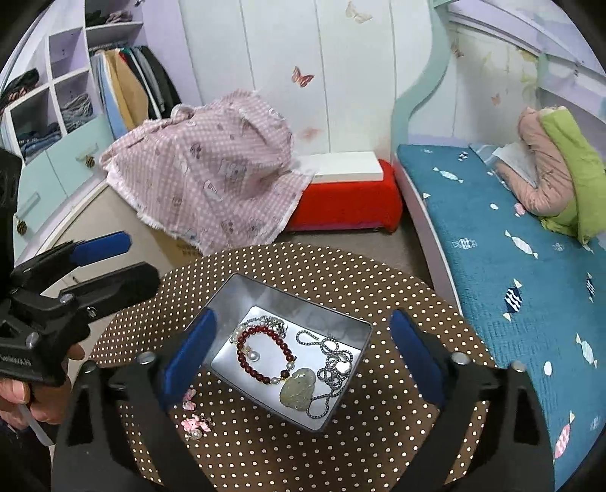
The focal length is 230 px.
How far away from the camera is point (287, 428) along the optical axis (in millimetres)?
166

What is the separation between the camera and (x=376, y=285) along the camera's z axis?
0.269m

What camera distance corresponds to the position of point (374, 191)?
3.646 feet

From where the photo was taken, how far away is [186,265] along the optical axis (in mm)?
342

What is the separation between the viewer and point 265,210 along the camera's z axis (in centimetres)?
109.2

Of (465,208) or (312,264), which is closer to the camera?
(312,264)

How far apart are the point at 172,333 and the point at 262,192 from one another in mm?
946

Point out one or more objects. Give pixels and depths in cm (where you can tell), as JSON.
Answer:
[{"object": "silver chain", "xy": [333, 363]}, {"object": "jade pendant", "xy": [297, 388], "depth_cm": 19.0}, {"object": "red bead bracelet", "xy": [261, 354]}]

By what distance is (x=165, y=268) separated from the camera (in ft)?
3.568

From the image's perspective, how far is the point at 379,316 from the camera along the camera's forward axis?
0.784ft

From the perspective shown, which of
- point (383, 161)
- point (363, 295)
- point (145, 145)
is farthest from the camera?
point (383, 161)

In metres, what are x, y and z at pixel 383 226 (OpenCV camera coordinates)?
(0.454, -0.117, 1.262)

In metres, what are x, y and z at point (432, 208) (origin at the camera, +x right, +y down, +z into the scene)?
(0.503, -0.149, 0.795)

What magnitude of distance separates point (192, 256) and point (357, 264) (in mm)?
921

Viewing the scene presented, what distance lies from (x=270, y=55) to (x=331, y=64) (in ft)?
1.096

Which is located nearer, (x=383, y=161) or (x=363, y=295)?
(x=363, y=295)

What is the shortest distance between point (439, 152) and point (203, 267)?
134.6cm

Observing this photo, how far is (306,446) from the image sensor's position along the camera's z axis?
0.495ft
